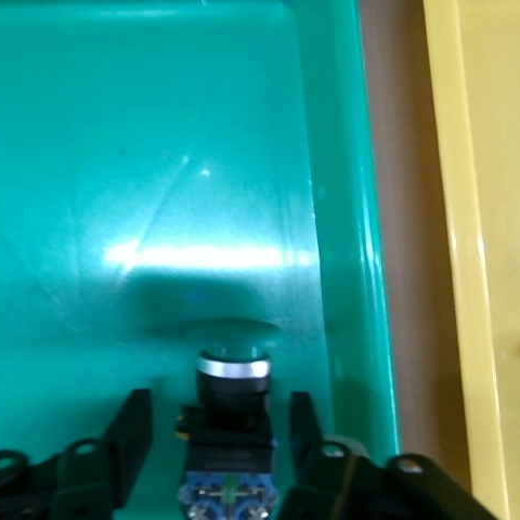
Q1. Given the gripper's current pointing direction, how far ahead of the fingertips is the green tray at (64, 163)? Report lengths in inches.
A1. 1.2 inches

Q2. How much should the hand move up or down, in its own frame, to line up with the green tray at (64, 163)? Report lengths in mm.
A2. 100 millimeters up

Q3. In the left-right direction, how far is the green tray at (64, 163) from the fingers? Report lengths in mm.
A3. 71 millimeters left

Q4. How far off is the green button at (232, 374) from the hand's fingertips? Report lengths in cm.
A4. 1.8 centimeters

